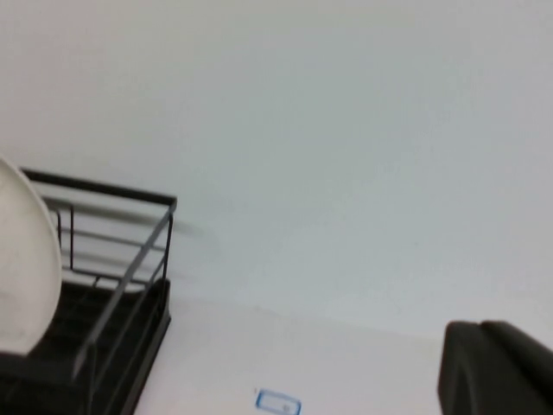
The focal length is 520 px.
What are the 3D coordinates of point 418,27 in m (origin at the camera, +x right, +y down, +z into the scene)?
(0.133, -0.166, 0.466)

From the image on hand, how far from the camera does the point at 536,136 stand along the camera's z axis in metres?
0.501

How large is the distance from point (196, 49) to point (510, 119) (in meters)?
0.301

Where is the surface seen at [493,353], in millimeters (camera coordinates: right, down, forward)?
(42, 26, 98)

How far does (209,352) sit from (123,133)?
22.7cm

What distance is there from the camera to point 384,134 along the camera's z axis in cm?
50.4

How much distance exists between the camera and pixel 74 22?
1.559ft

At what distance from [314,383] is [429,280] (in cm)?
17.9

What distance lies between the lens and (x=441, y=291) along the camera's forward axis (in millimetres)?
569

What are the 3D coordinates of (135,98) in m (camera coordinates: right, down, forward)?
(-0.128, -0.110, 0.498)

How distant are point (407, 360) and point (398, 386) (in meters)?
0.047

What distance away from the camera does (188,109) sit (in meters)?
0.500

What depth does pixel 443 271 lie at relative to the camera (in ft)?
1.835

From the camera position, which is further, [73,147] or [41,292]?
[73,147]

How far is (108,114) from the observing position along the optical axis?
505mm

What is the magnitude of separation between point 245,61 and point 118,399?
0.306m

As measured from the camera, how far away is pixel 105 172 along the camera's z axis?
0.528 m

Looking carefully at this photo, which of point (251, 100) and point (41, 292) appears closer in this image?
point (41, 292)

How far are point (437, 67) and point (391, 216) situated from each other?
152 mm

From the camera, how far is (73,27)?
0.477 meters

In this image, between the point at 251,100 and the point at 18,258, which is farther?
the point at 251,100
